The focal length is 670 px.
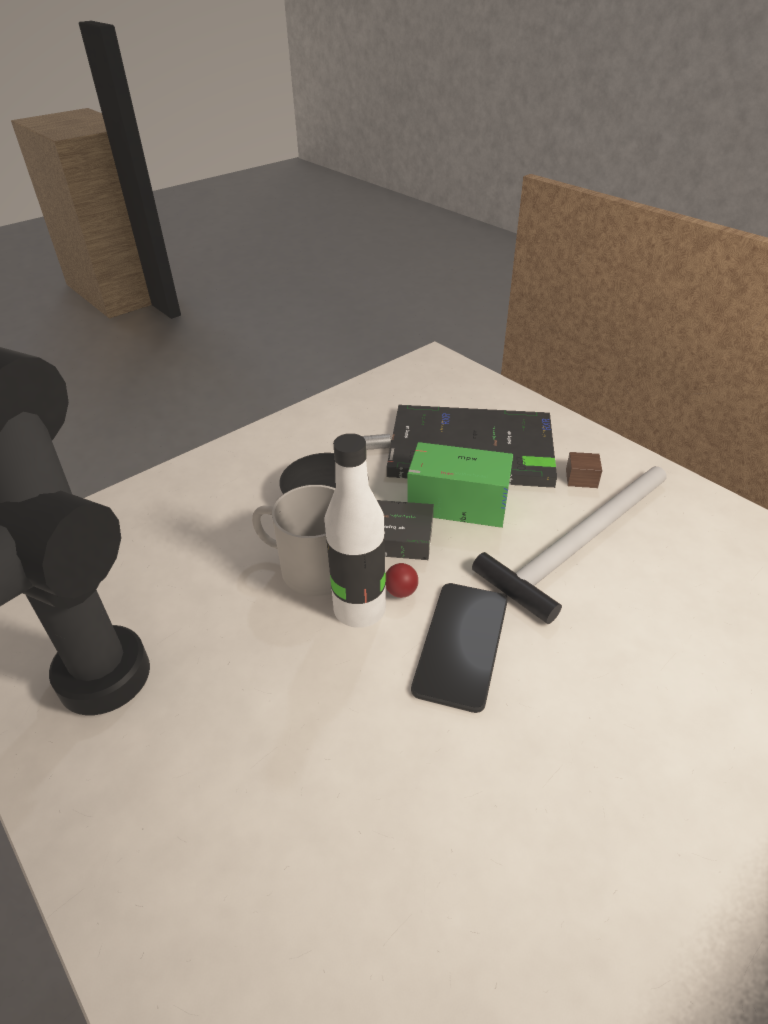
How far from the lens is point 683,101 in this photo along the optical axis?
3004 millimetres

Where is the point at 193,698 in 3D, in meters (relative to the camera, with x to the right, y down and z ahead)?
(-0.194, 0.190, 0.683)

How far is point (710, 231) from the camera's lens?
0.990 metres

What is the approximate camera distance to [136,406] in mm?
2676

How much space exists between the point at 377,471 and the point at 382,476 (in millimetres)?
14

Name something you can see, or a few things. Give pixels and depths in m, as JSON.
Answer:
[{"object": "book", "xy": [479, 434], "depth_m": 0.987}, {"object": "block", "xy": [583, 470], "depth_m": 0.902}]

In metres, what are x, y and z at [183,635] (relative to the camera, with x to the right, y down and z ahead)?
(-0.222, 0.137, 0.743)

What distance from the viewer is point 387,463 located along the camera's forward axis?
0.939 meters

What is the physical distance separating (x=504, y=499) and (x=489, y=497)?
1.9 cm

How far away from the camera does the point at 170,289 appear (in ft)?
10.409

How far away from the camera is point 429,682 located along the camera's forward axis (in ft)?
2.240

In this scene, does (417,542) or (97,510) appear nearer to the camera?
(97,510)

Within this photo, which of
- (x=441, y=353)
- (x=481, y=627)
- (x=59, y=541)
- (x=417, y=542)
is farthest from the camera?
(x=441, y=353)

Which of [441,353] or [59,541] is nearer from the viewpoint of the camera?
[59,541]

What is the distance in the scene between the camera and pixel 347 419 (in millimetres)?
1054

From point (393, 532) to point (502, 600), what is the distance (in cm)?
15.5

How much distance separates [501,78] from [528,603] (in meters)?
3.839

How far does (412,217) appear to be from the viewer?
14.025ft
